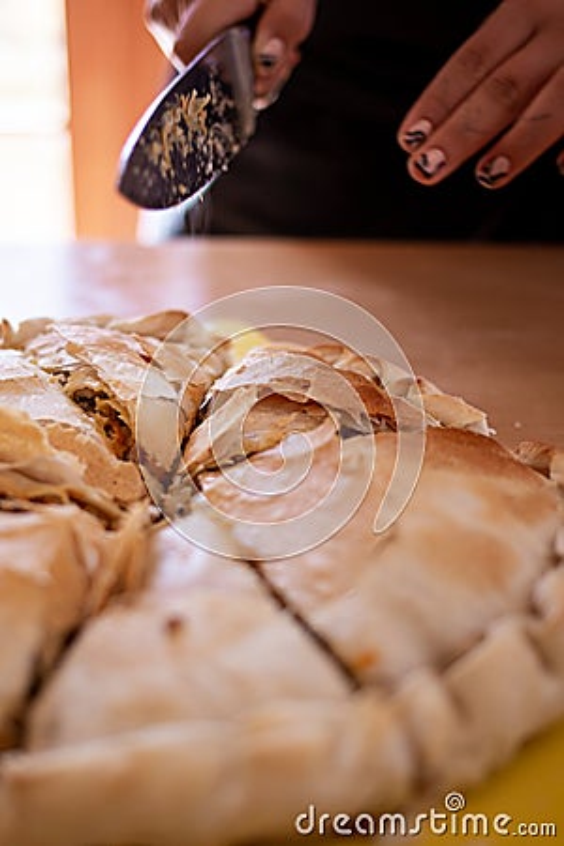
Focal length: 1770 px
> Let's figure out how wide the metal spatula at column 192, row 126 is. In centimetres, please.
Close to 5.4 centimetres.
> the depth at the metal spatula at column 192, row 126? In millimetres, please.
I'd say 960 millimetres.
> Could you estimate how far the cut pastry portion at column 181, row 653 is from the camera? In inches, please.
The cut pastry portion at column 181, row 653 sits about 23.6 inches away.
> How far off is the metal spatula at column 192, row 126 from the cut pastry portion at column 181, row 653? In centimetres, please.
It's about 43.3 centimetres.
